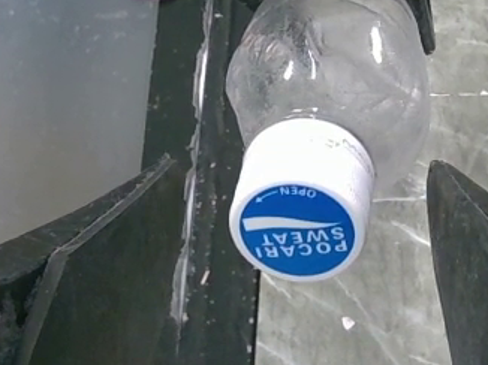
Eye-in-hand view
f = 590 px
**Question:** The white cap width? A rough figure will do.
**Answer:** about 3 cm

